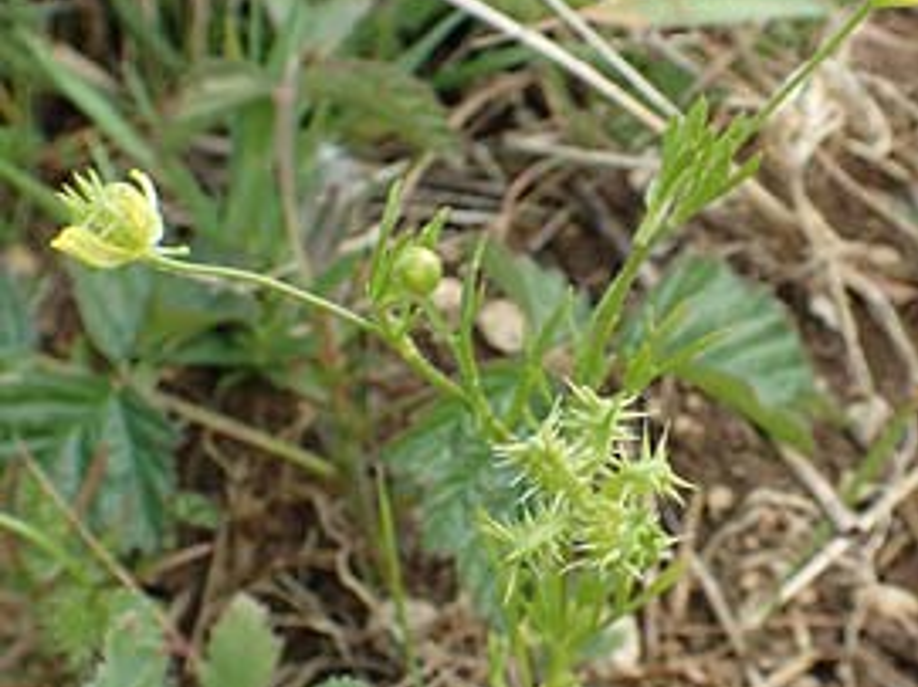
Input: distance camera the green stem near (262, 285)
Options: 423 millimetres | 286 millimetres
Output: 423 millimetres
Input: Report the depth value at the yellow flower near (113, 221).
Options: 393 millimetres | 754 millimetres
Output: 393 millimetres
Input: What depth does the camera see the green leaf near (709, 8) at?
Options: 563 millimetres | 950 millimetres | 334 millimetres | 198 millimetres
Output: 563 millimetres
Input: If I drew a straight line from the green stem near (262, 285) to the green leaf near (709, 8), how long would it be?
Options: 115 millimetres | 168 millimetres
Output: 168 millimetres
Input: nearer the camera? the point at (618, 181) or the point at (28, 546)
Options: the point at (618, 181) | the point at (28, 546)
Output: the point at (28, 546)
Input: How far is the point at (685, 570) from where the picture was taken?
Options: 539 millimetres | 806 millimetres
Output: 539 millimetres
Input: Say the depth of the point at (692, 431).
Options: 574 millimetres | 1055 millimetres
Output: 574 millimetres
